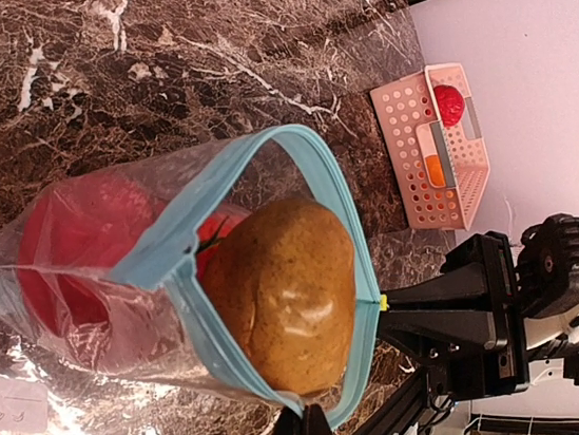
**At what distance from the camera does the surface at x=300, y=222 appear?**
~10.5 centimeters

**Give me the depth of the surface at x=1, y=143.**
~13.5 centimeters

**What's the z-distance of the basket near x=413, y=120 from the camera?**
~40.3 centimeters

